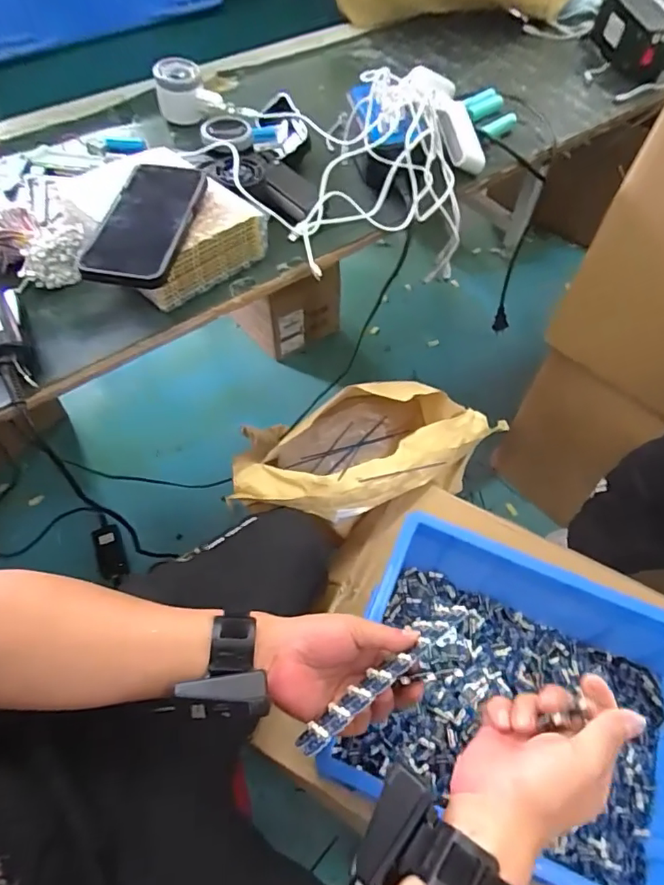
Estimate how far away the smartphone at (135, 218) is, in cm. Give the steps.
Opposite edges: (171, 166), (116, 285)
True size across the line of sight ~ 12.7 cm
Size in pixels = sqrt((171 - 116)**2 + (285 - 166)**2) = 131 px
Focal length ~ 530 px
Depth = focal length * true size / size in pixels = 530 * 12.7 / 131 = 51.4 cm
